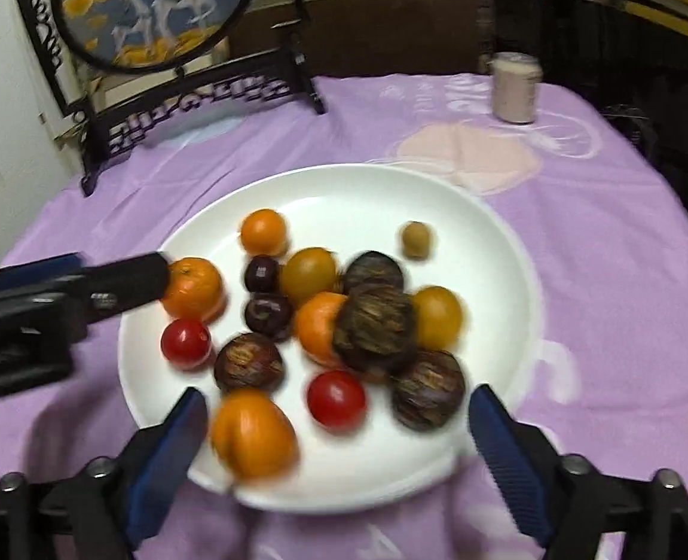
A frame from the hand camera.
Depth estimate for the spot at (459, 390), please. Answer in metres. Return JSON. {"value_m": 0.159}
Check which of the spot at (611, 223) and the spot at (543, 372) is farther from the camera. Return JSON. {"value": "spot at (611, 223)"}
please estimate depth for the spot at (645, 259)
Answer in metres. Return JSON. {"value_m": 0.223}
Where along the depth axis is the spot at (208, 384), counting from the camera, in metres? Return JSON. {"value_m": 0.201}
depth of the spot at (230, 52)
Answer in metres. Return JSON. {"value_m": 1.047}
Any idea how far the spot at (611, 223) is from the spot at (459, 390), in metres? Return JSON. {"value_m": 0.229}
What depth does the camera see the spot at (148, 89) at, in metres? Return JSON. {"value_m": 0.456}
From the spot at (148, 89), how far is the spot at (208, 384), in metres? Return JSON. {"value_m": 0.493}
